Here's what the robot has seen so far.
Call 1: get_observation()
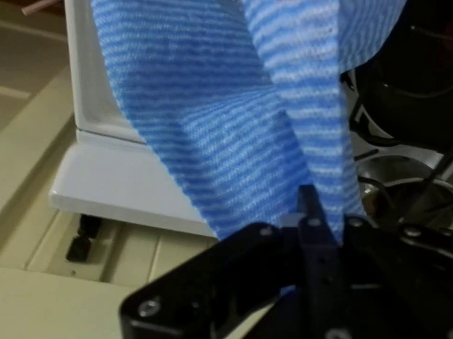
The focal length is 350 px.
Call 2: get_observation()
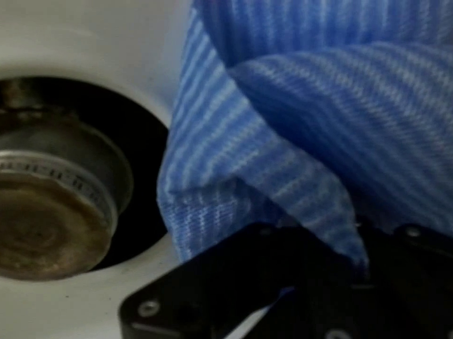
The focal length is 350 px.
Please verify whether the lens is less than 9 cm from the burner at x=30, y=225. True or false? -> False
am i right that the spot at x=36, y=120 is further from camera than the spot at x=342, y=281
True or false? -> True
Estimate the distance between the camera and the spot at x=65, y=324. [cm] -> 19.1 cm
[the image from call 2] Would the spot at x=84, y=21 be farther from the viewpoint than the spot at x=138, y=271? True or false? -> False
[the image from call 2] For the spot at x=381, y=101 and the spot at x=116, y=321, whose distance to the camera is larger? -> The spot at x=381, y=101
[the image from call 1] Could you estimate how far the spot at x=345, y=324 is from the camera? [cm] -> 7.0 cm
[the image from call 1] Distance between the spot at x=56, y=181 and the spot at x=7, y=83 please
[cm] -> 60.8 cm
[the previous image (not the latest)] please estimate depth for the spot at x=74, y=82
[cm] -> 49.9 cm
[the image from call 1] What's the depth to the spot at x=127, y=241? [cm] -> 56.0 cm
